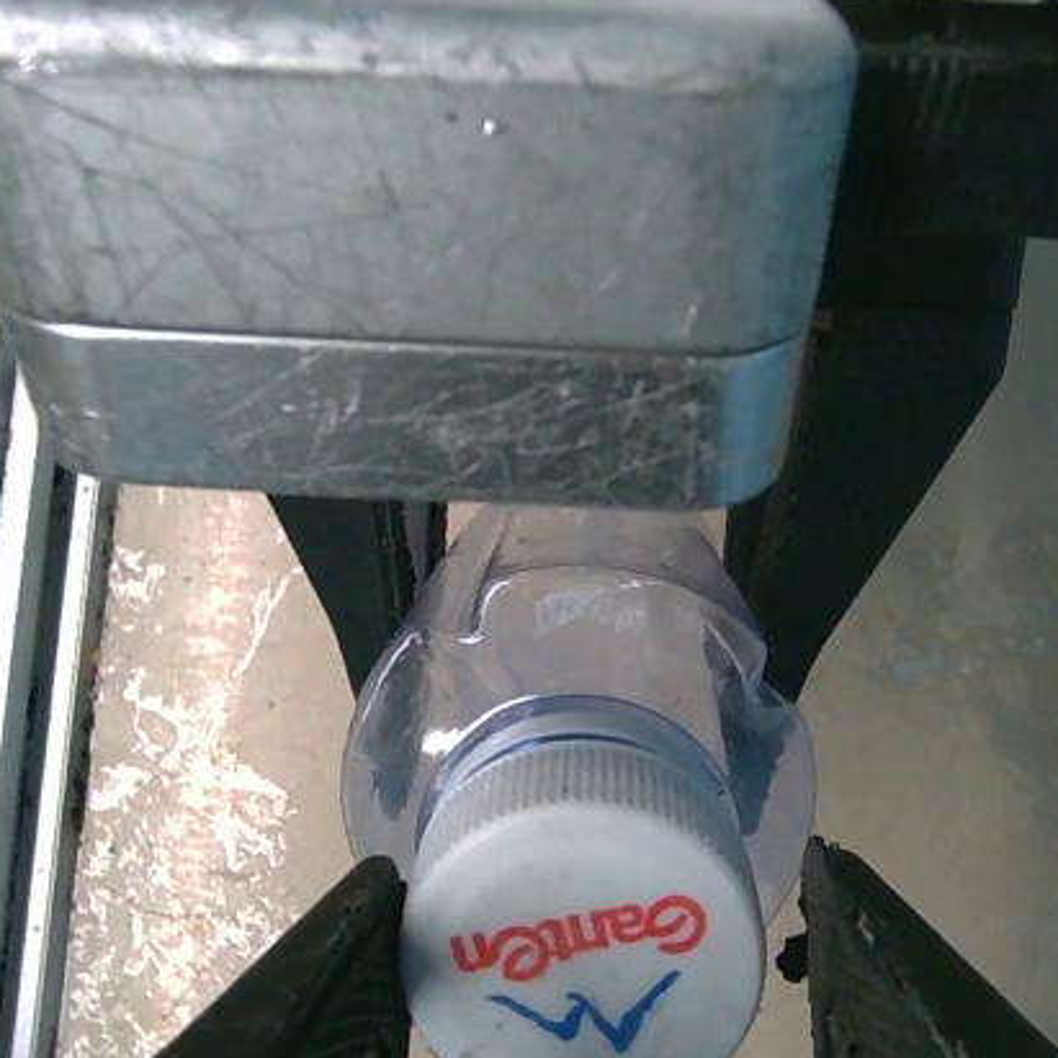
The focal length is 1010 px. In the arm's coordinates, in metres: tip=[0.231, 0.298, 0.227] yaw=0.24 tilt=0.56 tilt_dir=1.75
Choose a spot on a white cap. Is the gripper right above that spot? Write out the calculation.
White cap: at (585, 940)
Where the gripper would land: (610, 904)
Error right in the picture ≈ -0.002 m
Error up in the picture ≈ 0.000 m
Picture right, in the arm's axes = (cos(yaw), sin(yaw)) = (cos(0.24), sin(0.24)) = (0.971, 0.238)
Picture up, in the arm's axes = (-sin(yaw), cos(yaw)) = (-0.238, 0.971)
Move = error right × picture right + error up × picture up = -0.002 × (0.971, 0.238) + 0.000 × (-0.238, 0.971) = (-0.002, 0.000) m
Goal = tip + move = (0.231, 0.298) + (-0.002, 0.000) = (0.229, 0.298) m
Length of the move = √((-0.002)² + 0.000²) = 0.002 m
Lined up (within 0.02 m)? 0.002 < 0.02, so yes
